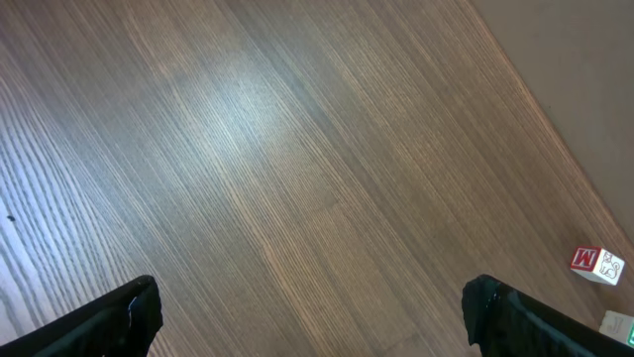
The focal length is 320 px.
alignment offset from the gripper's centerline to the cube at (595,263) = 0.306 meters right, 0.164 meters down
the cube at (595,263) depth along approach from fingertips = 0.203 meters
